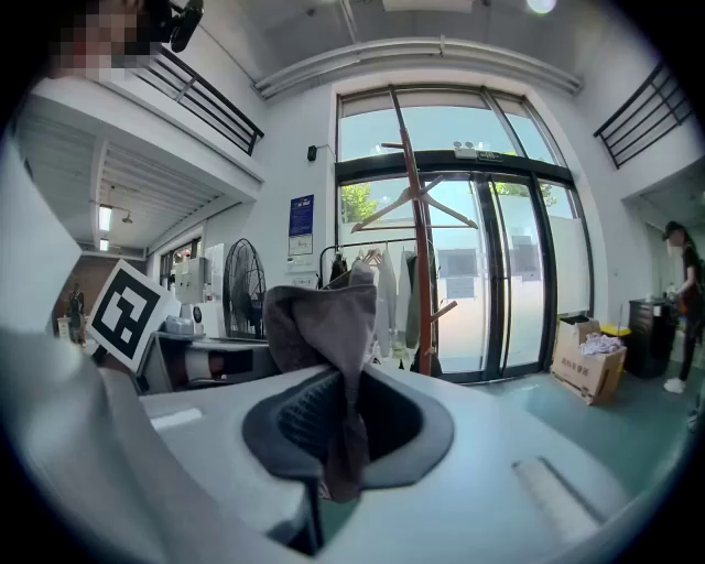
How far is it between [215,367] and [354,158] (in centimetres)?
235.7

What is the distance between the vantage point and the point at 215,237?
6.813 feet

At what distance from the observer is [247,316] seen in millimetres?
855

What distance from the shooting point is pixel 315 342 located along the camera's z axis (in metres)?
0.102

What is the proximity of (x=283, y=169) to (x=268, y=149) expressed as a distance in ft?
2.044

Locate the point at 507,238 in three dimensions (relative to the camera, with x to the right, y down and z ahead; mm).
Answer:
(1620, -474, 1363)

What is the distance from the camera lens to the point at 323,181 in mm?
1586

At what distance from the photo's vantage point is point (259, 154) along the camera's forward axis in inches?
74.56

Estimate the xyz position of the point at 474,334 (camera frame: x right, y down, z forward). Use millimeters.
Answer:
(1261, 539, 1489)

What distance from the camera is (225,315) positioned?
4.897 feet

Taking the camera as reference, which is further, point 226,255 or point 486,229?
point 226,255

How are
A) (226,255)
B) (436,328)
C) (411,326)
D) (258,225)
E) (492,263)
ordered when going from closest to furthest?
(411,326) → (436,328) → (492,263) → (226,255) → (258,225)

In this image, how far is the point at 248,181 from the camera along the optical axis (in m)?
1.697

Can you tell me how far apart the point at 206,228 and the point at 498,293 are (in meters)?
4.170

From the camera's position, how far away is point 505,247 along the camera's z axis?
1373 mm

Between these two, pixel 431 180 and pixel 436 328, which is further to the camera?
pixel 431 180

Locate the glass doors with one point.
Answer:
(485, 274)

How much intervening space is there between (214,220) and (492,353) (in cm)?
417.2
